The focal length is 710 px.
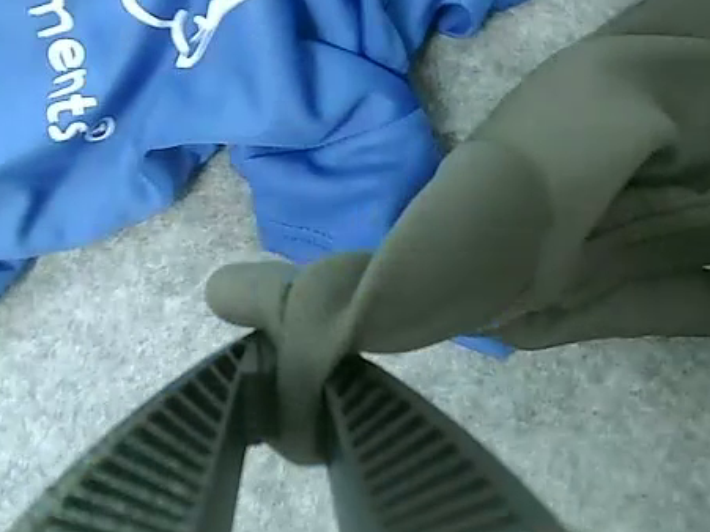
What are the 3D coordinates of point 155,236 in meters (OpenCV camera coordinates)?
(-0.082, -0.012, 0.290)

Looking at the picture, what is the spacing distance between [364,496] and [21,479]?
0.825 ft

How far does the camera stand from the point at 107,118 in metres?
0.275

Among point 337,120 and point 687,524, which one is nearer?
point 337,120

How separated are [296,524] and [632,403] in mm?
135

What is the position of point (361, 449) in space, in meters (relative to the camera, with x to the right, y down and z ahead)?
(0.001, 0.026, 0.102)

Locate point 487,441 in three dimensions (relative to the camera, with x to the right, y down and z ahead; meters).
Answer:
(0.050, 0.066, 0.275)

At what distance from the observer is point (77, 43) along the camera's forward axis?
0.268 metres

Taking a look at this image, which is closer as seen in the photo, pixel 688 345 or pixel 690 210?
pixel 690 210

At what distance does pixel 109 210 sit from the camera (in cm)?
28.1

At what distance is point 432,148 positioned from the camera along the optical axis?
9.97 inches

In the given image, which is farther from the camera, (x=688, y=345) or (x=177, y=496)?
(x=688, y=345)

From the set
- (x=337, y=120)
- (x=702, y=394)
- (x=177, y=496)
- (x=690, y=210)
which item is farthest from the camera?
(x=702, y=394)

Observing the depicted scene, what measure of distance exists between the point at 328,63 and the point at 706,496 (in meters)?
0.206

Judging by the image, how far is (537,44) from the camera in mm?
276

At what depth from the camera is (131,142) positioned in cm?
27.8

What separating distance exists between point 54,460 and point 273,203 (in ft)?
0.471

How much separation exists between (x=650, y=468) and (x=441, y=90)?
16.1cm

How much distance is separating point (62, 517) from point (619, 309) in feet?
0.616

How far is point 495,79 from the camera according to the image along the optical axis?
10.90 inches

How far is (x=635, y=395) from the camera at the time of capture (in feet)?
0.887

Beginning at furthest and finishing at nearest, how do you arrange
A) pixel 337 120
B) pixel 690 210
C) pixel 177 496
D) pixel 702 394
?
pixel 702 394
pixel 337 120
pixel 690 210
pixel 177 496

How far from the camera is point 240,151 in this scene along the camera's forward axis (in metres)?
0.248
